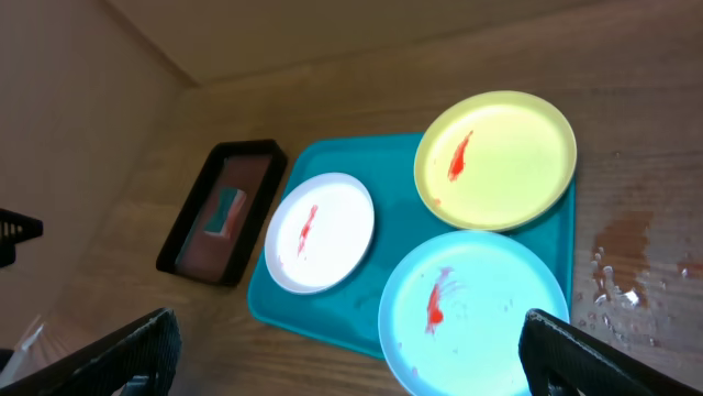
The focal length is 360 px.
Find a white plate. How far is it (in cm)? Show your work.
Position in the image: (321, 227)
Edge pixels: (274, 278), (365, 187)
Apparent size = √((365 − 274)² + (278 − 187)²) = 129 px
Real size ≈ 18.8 cm
Depth = focal length × real size ÷ apparent size = 360 × 18.8 ÷ 129 = 52.5 cm
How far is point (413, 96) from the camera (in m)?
0.58
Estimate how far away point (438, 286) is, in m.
0.41
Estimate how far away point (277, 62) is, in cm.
82.9
